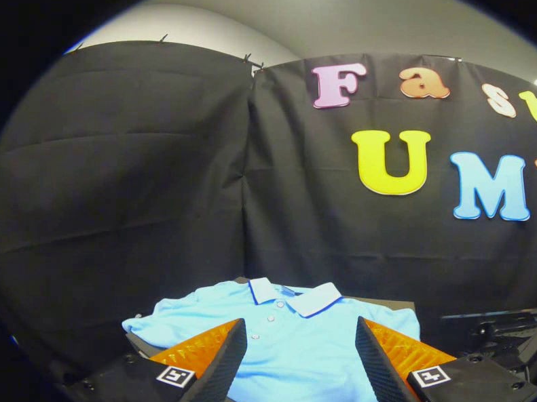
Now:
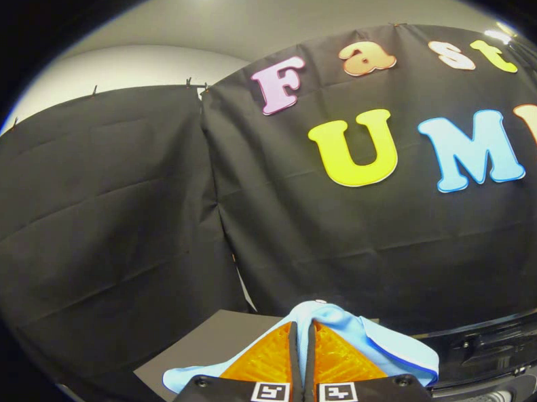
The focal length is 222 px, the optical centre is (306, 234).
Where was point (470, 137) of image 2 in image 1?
[492, 176]
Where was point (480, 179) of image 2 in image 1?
[490, 214]
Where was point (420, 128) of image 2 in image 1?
[452, 157]
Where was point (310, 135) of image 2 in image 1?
[353, 137]
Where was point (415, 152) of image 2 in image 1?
[442, 177]
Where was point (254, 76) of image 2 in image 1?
[315, 70]
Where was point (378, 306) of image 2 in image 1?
hidden
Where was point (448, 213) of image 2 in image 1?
[455, 237]
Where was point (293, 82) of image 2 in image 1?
[351, 85]
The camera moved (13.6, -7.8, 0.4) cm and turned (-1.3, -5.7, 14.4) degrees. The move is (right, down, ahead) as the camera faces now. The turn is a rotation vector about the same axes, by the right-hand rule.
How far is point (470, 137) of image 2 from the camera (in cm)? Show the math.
Same point in image 1: (492, 176)
Lens distortion: too large to triangulate
Depth by eye ~ 53.6 cm
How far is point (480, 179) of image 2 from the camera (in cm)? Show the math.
Same point in image 1: (490, 214)
Lens distortion: too large to triangulate
Depth by eye ~ 56.4 cm
